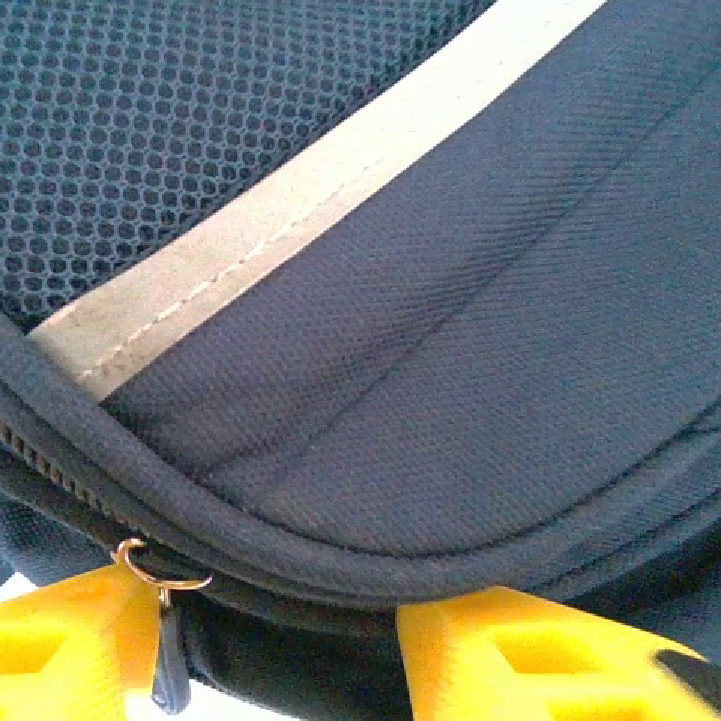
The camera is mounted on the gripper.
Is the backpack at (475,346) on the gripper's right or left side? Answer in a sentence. For the backpack at (475,346), it's right.
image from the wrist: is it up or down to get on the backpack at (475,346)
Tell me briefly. Direction: up.
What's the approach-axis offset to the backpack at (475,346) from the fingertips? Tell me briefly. The backpack at (475,346): 8 millimetres.
